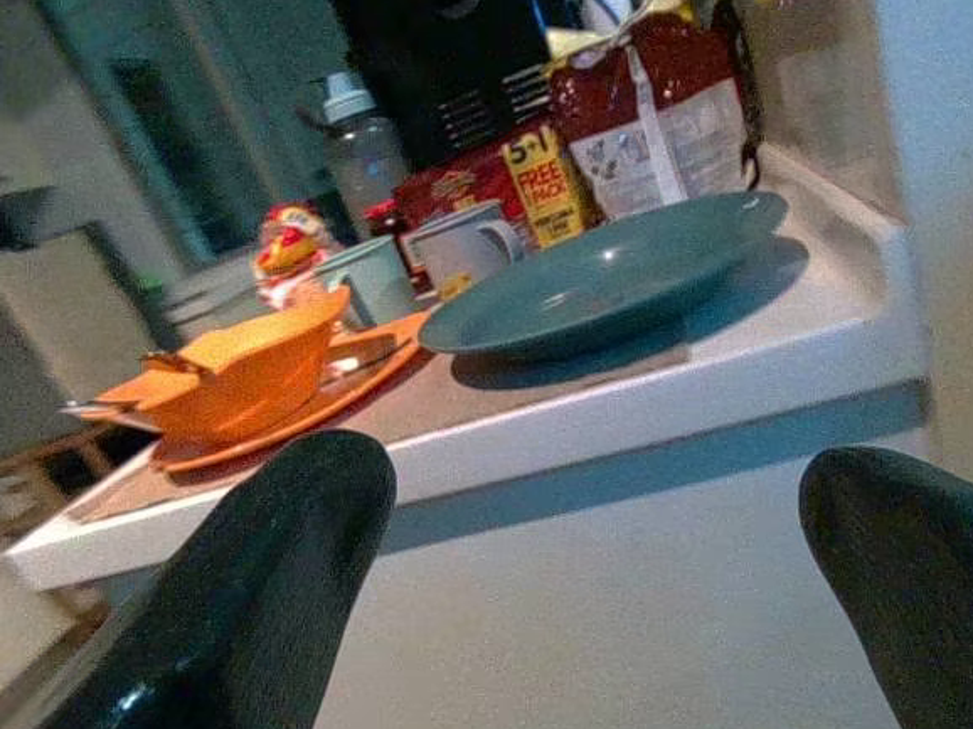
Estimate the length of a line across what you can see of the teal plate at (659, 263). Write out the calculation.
Actual size ≈ 19.7 cm
Edges: (445, 351), (784, 212)
Size in pixels = sqrt((784 - 445)^2 + (351 - 212)^2) = 366 px
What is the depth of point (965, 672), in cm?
6.7
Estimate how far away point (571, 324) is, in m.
0.34
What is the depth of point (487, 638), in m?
0.42
